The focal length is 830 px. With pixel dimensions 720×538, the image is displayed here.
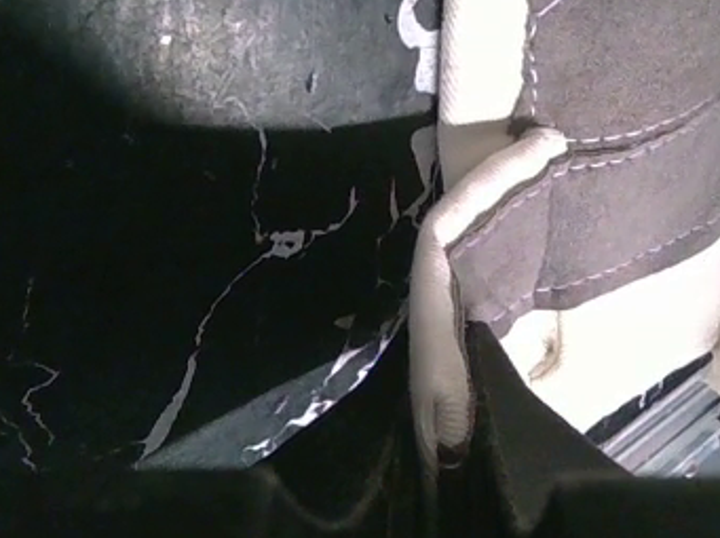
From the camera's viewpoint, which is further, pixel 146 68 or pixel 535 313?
pixel 535 313

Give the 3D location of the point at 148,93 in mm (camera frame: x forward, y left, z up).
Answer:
(93, 23, 19)

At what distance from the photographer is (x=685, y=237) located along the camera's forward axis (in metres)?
0.183

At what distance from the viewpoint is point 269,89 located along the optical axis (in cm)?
10.3

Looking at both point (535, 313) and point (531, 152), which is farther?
point (535, 313)

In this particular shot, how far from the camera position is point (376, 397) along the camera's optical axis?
4.11 inches

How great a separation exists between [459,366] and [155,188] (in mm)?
45

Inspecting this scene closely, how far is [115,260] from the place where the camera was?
0.104 m

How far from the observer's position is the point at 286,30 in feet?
0.326

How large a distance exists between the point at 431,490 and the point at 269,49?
5.8 centimetres

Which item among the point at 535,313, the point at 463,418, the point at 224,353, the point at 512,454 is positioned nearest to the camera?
the point at 512,454

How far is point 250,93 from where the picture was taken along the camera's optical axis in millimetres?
102

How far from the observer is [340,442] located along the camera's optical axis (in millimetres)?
90

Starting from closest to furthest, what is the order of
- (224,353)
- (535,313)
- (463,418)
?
(463,418), (224,353), (535,313)

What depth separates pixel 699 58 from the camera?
14.4 centimetres

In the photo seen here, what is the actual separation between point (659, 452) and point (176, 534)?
13.50 inches

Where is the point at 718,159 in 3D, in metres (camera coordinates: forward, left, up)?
(0.172, -0.078, 0.024)

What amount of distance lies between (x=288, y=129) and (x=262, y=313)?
0.104ft

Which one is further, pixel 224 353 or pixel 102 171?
pixel 224 353

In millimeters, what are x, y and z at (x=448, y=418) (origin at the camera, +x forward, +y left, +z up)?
(106, -11, -19)

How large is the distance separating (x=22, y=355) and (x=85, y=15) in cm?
4.3

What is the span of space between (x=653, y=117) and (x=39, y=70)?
0.348 ft

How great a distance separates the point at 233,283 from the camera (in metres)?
0.120
